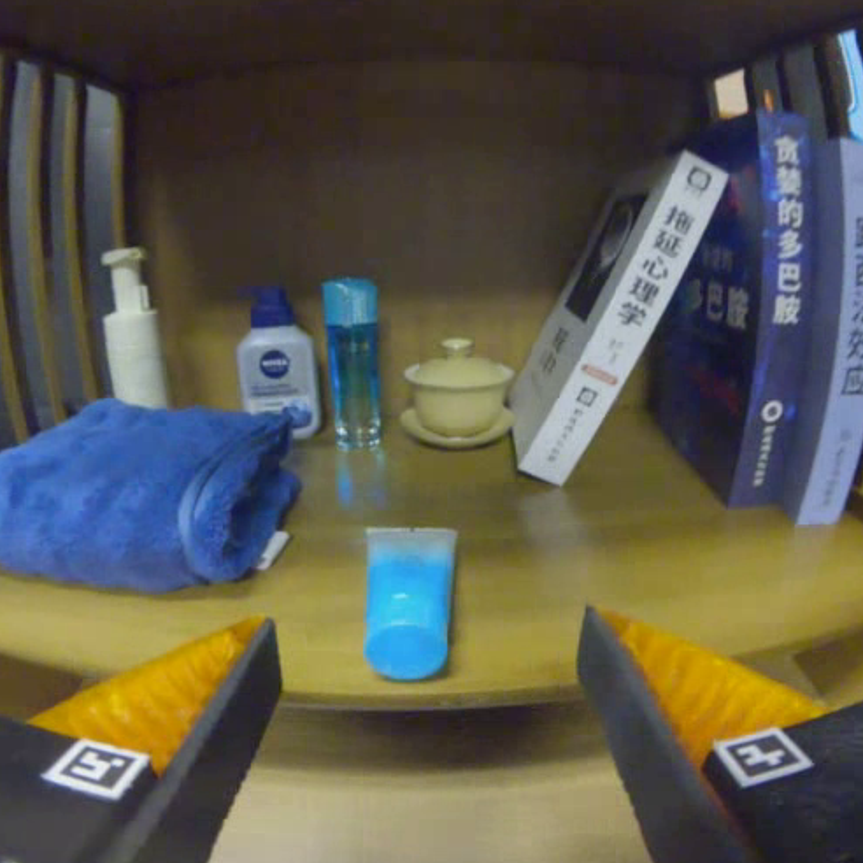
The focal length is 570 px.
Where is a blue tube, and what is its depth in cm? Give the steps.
Pixel: (409, 602)
Endpoints: (365, 605), (453, 605)
Apparent size = 453 - 365 = 88 px
True size ≈ 3.2 cm
Depth = focal length × true size / apparent size = 570 × 3.2 / 88 = 20.7 cm
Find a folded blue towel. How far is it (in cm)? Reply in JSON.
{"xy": [121, 493], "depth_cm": 23.2}
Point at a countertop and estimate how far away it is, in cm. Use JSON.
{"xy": [630, 560], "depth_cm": 27.0}
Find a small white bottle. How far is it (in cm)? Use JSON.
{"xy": [276, 363], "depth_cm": 42.4}
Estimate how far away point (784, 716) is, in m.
0.077
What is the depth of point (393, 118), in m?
0.429
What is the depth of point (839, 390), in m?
0.253
